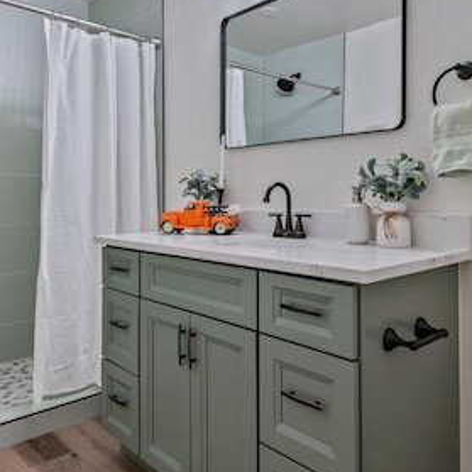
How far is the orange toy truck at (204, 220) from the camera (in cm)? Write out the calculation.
Endpoints: (159, 217), (239, 219)
Physical span ≈ 34.4 cm
Span in the image = sqrt((239 - 159)^2 + (219 - 217)^2) = 80 px
Focal length ≈ 470 px
Distance = focal length * physical span / span in the image = 470 * 34.4 / 80 = 202.1 cm
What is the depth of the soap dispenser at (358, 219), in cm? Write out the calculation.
Endpoints: (357, 187), (358, 244)
Physical span ≈ 19.0 cm
Span in the image = sqrt((358 - 357)^2 + (244 - 187)^2) = 57 px
Distance = focal length * physical span / span in the image = 470 * 19.0 / 57 = 156.7 cm
